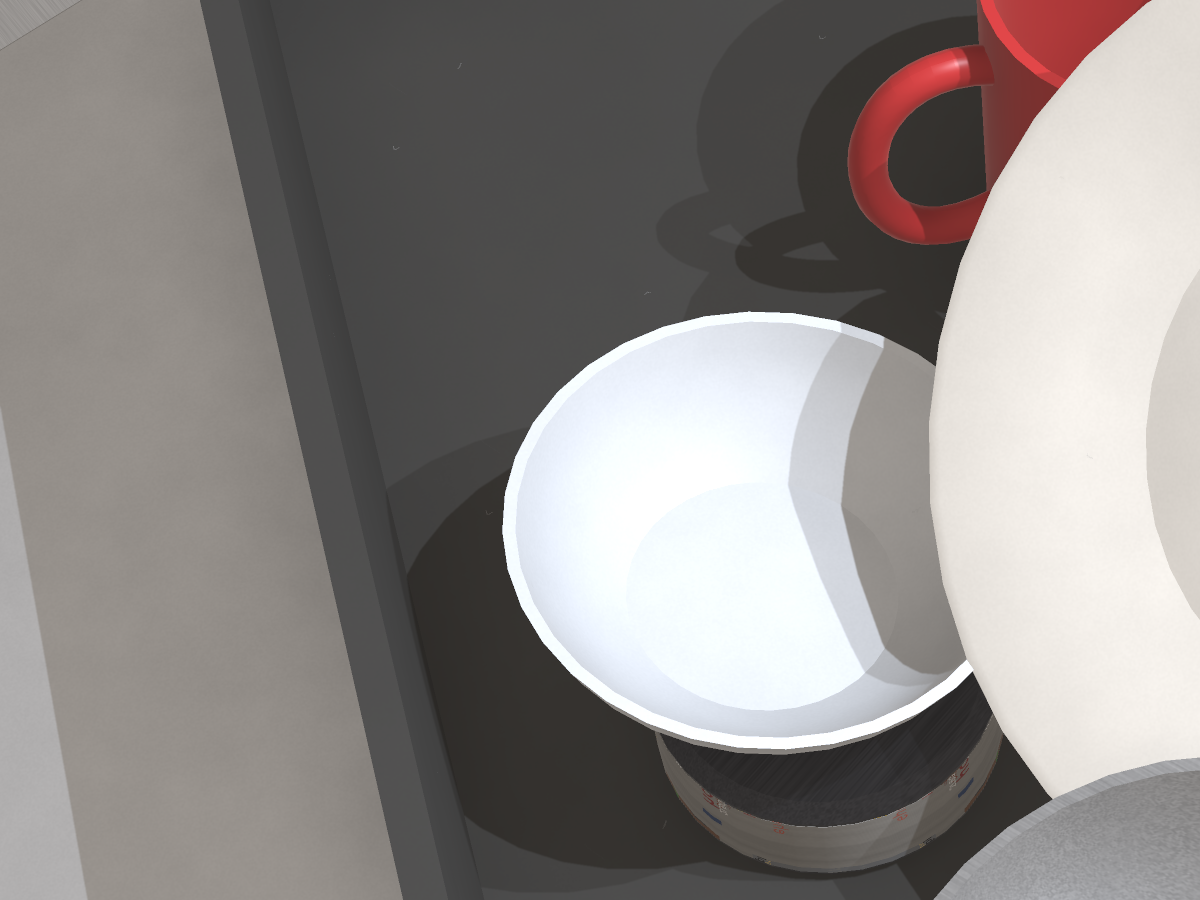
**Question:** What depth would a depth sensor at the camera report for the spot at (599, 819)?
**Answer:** about 93.6 cm

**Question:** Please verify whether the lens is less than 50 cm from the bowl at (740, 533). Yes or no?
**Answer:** no

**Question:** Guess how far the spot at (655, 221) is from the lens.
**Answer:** about 102.5 cm

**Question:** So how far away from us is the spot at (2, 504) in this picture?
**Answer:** about 100.7 cm

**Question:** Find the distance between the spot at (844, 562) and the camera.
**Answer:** about 91.9 cm

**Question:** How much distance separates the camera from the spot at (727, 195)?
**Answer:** about 102.7 cm

